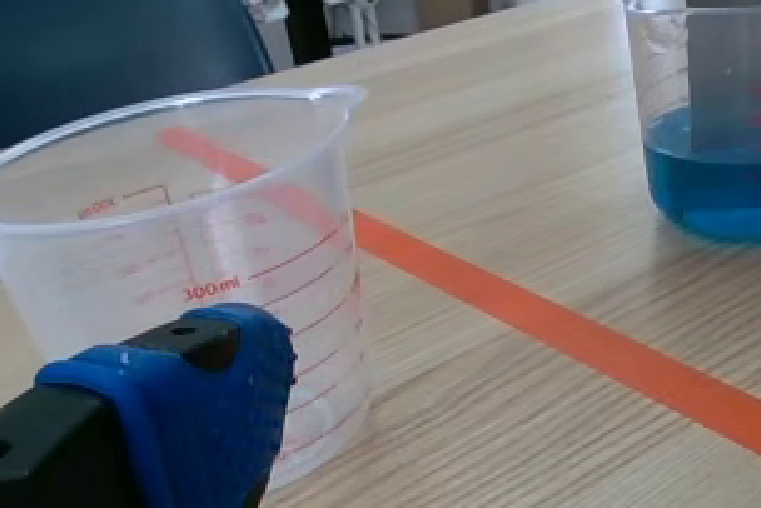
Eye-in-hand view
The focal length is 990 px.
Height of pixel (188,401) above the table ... 10 cm
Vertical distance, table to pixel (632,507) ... 0 cm
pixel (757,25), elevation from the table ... 8 cm
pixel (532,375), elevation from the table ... 0 cm
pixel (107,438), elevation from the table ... 11 cm
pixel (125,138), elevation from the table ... 8 cm
